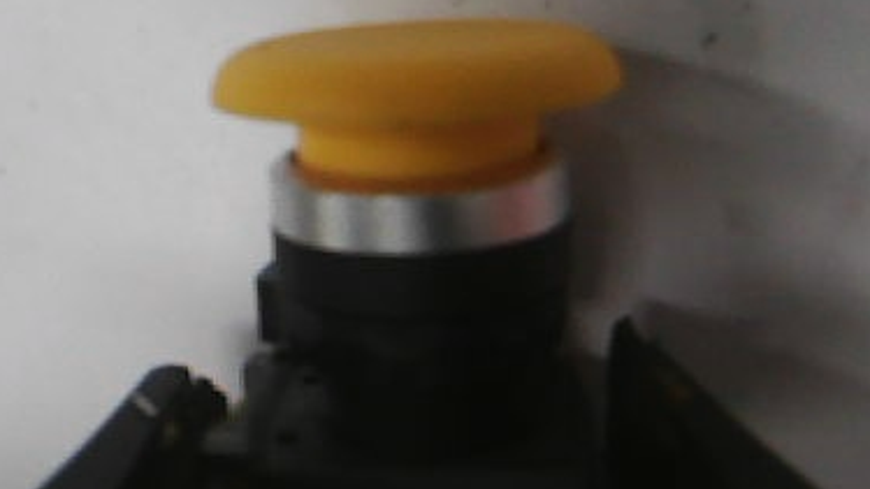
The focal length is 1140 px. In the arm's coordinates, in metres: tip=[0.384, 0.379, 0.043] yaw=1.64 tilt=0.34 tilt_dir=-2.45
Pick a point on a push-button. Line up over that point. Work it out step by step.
Push-button: pixel (416, 279)
Going straight down, the gripper lands at: (418, 448)
Error right in the picture ≈ 0.003 m
Error up in the picture ≈ 0.021 m
Picture right, in the arm's axes = (cos(yaw), sin(yaw)) = (cos(1.64), sin(1.64)) = (-0.069, 0.998)
Picture up, in the arm's axes = (-sin(yaw), cos(yaw)) = (-0.998, -0.069)
Move = error right × picture right + error up × picture up = 0.003 × (-0.069, 0.998) + 0.021 × (-0.998, -0.069) = (-0.021, 0.002) m
Goal = tip + move = (0.384, 0.379) + (-0.021, 0.002) = (0.363, 0.381) m
Distance to move = √((-0.021)² + 0.002²) = 0.021 m
Lined up before the move (within 0.02 m)? 0.021 ≥ 0.02, so no
